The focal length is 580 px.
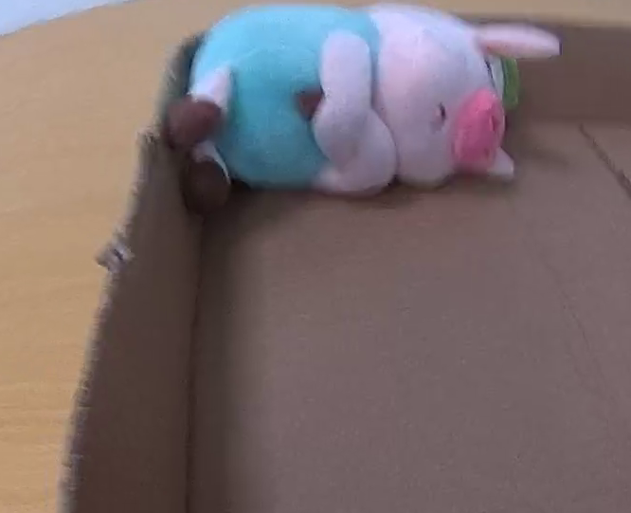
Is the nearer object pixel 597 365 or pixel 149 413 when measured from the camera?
pixel 149 413

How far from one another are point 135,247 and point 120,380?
0.162ft

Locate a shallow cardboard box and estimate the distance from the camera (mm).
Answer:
(139, 310), 183 mm

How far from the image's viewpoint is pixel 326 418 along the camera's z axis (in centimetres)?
21.3

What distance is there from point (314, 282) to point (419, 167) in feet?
0.29

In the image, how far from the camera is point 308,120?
274 millimetres

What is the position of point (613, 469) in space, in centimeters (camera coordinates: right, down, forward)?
(11.2, 7.6, 18.7)

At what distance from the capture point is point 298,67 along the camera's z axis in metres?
0.27

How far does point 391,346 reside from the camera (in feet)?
0.78

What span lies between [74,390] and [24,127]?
0.31 meters

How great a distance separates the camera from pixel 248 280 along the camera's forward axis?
10.71 inches

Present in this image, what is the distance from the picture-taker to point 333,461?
20.0 cm

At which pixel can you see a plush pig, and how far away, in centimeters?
[367,101], 27.1 centimeters

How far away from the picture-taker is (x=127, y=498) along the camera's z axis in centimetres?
14.2

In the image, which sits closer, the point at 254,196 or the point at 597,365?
the point at 597,365

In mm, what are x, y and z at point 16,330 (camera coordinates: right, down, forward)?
(-154, 31, 270)

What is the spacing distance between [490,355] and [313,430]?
81mm

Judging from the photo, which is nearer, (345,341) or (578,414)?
(578,414)

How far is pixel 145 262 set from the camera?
7.76 inches
